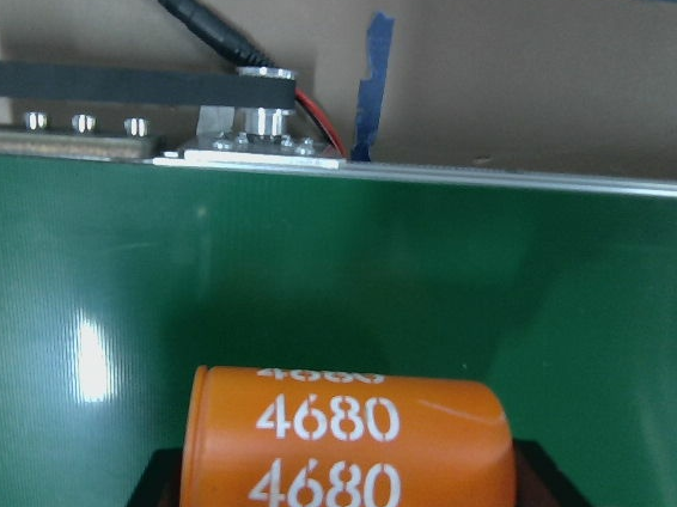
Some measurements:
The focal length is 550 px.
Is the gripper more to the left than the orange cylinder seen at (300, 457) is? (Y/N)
N
